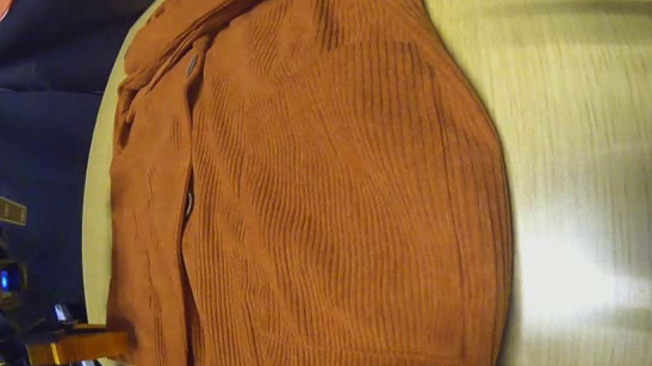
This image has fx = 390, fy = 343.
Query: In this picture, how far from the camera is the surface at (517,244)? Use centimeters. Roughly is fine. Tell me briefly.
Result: The surface at (517,244) is at a depth of 11 cm.
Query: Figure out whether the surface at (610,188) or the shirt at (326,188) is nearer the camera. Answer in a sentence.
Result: In the comparison between the shirt at (326,188) and the surface at (610,188), the closer to the camera is the surface at (610,188).
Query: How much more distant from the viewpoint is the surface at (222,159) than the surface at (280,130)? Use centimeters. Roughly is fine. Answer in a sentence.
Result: Compared with the surface at (280,130), the surface at (222,159) is farther from the lens by 3 cm.
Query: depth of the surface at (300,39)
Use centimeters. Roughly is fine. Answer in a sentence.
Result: Along the camera's viewing axis, the surface at (300,39) is 20 cm out.
